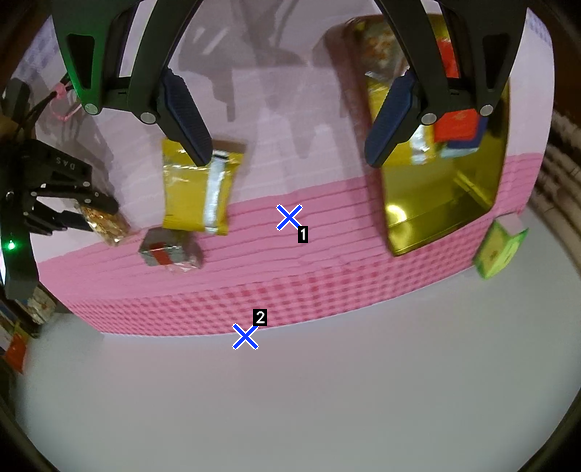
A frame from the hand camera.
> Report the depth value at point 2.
41.1cm, roughly.
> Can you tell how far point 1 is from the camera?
I'd say 23.8cm.
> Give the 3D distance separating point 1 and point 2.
It's about 30.5cm.
